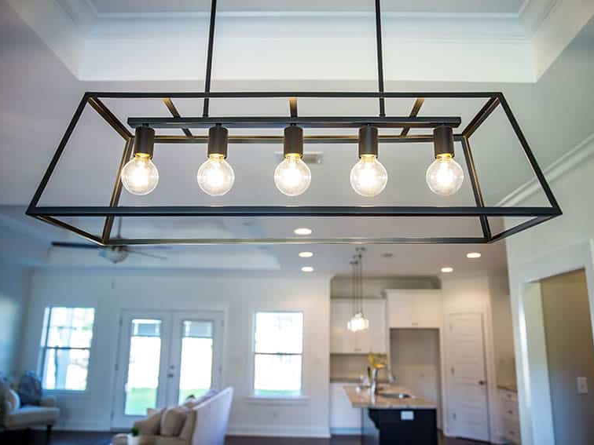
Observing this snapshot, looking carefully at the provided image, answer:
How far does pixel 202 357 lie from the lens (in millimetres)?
7614

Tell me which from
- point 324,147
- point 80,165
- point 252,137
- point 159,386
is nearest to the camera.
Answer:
point 252,137

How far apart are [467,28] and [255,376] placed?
6.79m

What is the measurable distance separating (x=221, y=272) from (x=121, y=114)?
5.79 meters

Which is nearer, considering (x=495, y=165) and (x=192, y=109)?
(x=192, y=109)

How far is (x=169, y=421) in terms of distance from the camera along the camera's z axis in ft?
15.0

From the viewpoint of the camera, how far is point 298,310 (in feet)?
25.6

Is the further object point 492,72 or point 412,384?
point 412,384

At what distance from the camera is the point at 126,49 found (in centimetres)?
198

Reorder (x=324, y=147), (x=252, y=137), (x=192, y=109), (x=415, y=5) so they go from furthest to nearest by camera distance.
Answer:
1. (x=324, y=147)
2. (x=192, y=109)
3. (x=415, y=5)
4. (x=252, y=137)

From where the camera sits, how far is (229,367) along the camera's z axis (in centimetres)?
755

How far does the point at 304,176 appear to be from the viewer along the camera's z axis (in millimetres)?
1243

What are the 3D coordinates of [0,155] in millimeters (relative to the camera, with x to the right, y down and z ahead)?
(-1982, -452, 3054)

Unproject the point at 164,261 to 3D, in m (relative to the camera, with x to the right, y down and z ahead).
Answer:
(-2.20, 0.65, 7.56)

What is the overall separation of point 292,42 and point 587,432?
321 cm

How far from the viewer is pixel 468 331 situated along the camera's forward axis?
731cm

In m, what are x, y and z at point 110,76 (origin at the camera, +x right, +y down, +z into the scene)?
(-0.80, -0.63, 1.96)

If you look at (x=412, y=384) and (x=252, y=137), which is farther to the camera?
(x=412, y=384)

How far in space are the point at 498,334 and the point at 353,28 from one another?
651 cm

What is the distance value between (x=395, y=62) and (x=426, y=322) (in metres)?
6.71

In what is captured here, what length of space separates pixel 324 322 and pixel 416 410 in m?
3.19

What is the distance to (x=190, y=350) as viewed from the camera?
7622mm

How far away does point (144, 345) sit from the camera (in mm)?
7656
